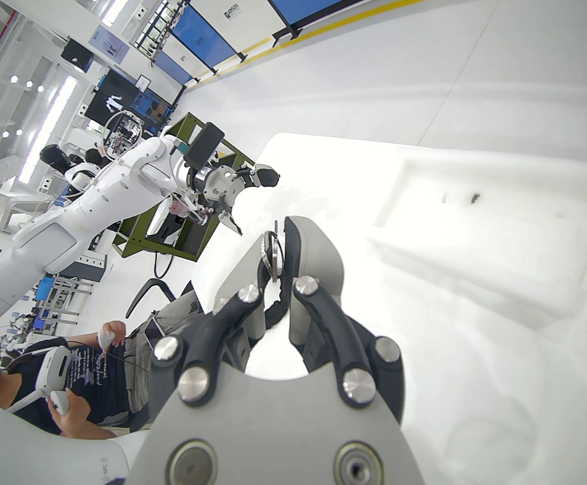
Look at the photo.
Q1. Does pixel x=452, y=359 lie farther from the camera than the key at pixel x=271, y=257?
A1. yes

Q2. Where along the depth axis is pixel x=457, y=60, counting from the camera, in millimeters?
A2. approximately 1034 millimeters

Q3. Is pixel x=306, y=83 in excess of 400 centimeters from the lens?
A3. no

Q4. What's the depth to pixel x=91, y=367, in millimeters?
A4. approximately 695 millimeters

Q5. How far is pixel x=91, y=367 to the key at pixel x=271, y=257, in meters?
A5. approximately 0.977 meters

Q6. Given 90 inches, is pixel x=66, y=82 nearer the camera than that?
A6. no

